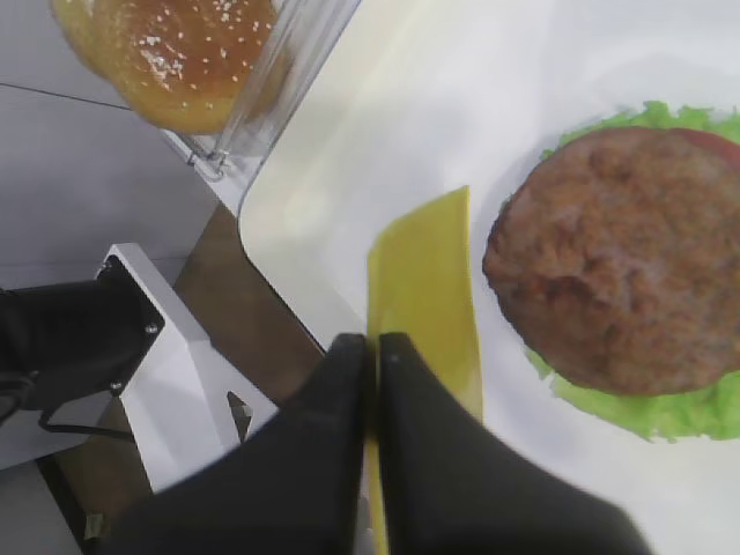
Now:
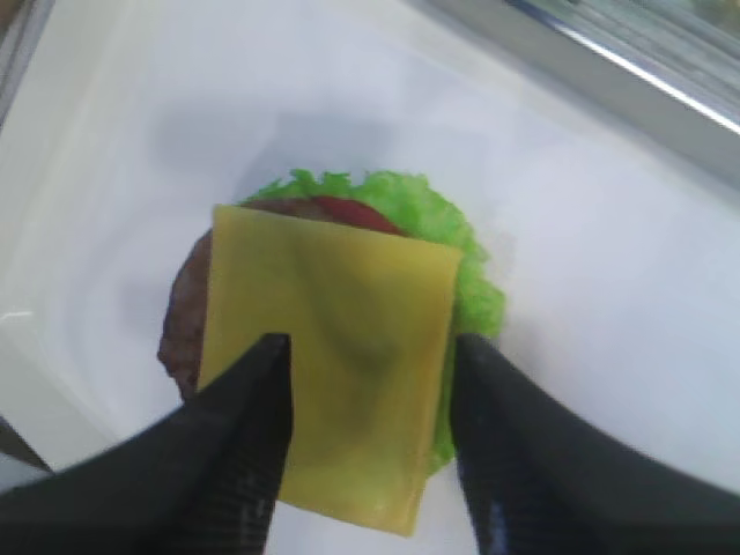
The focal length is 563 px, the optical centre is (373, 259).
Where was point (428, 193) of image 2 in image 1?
out of view
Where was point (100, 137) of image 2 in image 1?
[410, 70]
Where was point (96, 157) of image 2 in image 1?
[404, 90]
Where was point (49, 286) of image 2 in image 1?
[338, 204]
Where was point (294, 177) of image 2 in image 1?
[647, 109]
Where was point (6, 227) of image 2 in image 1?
[311, 147]
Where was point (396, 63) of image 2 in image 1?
out of view
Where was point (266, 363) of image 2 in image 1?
on the gripper
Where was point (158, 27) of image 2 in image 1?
out of view
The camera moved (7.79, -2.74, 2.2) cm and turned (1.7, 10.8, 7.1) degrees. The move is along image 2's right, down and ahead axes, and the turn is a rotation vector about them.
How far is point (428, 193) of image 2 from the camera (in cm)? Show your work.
Same point in image 1: out of view, so can't triangulate
Depth by eye ≈ 18.2 cm
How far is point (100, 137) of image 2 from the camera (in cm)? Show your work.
Same point in image 1: (410, 70)
Lens distortion: small
Corrected for the turn = (410, 70) rotated by (-1.7, -10.8, -7.1) degrees = (281, 90)
Disparity in x = 281 − 100 = 181 px
Pixels from centre = 281 − 373 = -92 px
Depth = (focal length × move right − pixels from centre × move ahead) / disparity = (563 × 7.79 − (-92) × 2.2) / 181 = (4385.77 − (-202.4)) / 181 = 4588.17 / 181 = 25.3 cm
